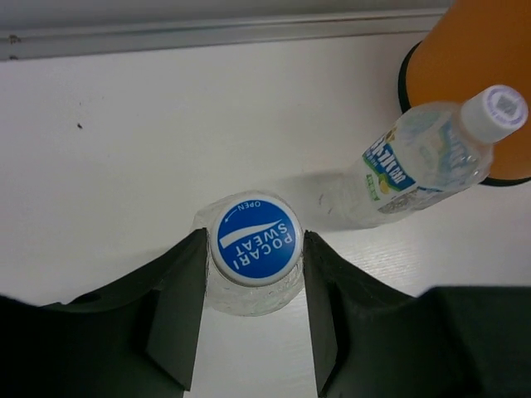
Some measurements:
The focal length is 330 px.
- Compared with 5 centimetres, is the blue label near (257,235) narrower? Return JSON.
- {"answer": true}
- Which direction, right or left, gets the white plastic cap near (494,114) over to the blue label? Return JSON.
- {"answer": "left"}
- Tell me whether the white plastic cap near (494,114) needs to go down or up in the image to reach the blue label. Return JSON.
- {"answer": "down"}
